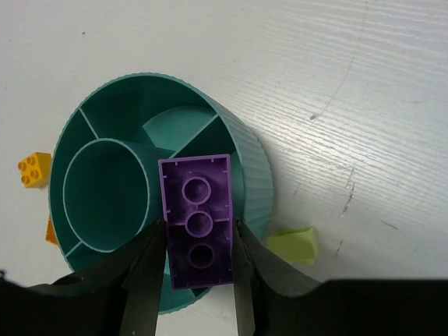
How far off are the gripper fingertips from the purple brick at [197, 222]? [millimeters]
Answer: 5 millimeters
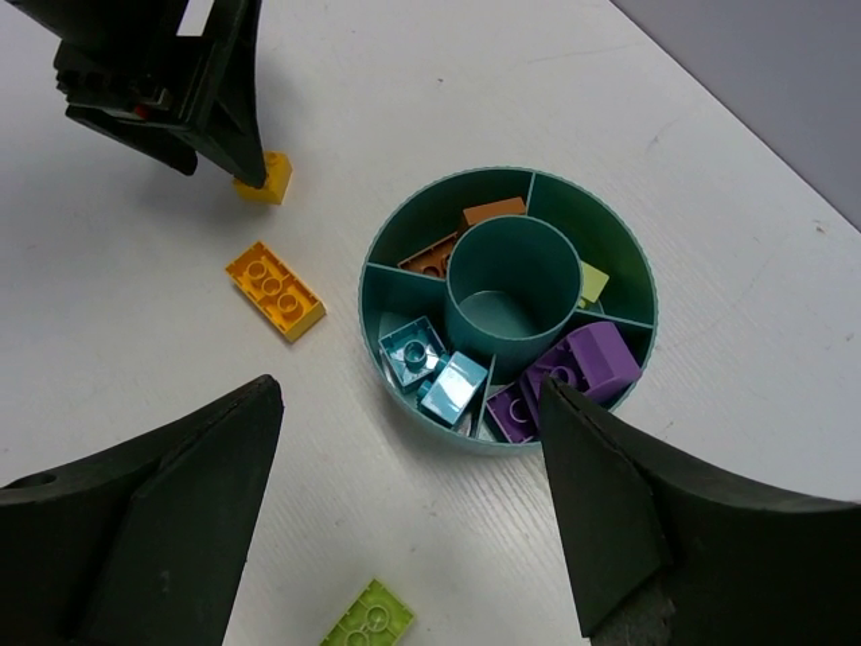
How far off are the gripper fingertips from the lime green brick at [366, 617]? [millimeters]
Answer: 195 millimeters
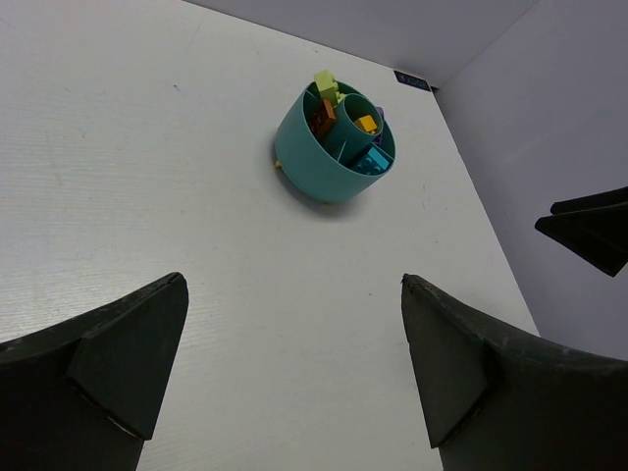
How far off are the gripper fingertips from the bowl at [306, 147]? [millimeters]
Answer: 339 millimeters
